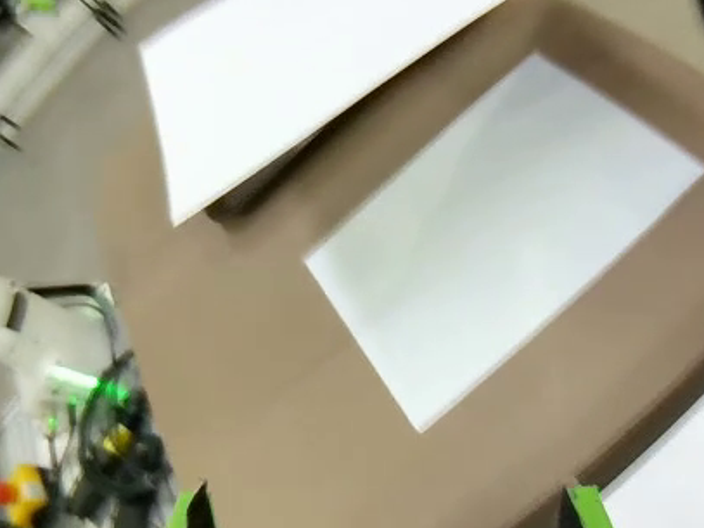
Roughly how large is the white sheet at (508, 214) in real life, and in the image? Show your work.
Actual size ≈ 29.4 cm
Endpoints: (363, 348), (622, 110)
Size in pixels = √((622 - 363)² + (348 - 110)²) = 352 px
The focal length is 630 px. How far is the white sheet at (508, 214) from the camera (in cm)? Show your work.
Depth = focal length × actual size / size in pixels = 630 × 29.4 / 352 = 52.6 cm
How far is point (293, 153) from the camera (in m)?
0.652
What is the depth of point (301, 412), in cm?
51.8
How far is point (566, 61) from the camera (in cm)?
52.9
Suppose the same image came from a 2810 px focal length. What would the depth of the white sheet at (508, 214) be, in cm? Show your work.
Depth = focal length × actual size / size in pixels = 2810 × 29.4 / 352 = 234.7 cm
